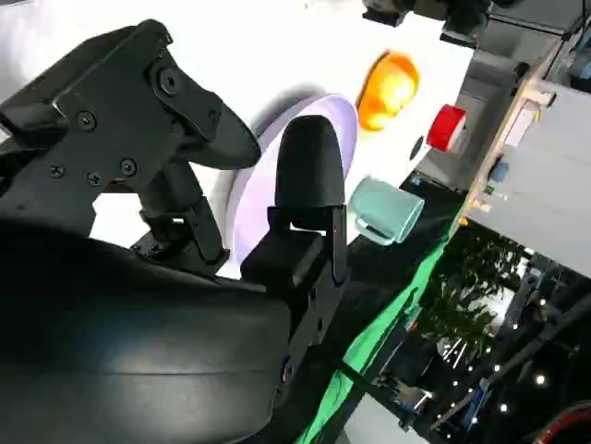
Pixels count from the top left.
[request] How far does point (506, 139) lie from the point of view of this shot, in m? Roughly is fine.
[reply] Around 2.0 m.
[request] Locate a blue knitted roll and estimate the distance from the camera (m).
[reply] Not in this picture.
[request] Next: depth of point (520, 111) minus depth of the mug at (384, 212). I need it in m. Roughly is fine.
[reply] Around 1.3 m.
